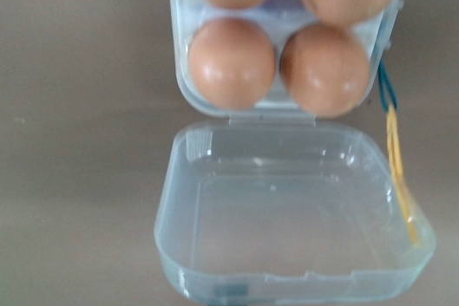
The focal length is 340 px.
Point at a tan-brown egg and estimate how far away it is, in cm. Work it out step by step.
Position in the image: (324, 60)
Endpoints: (304, 27), (347, 112)
Apparent size = √((347 − 304)² + (112 − 27)²) = 95 px
Physical size ≈ 4.7 cm
Depth = focal length × physical size / apparent size = 340 × 4.7 / 95 = 16.8 cm
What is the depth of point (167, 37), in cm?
19.4
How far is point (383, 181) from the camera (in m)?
0.193
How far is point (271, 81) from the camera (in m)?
0.165
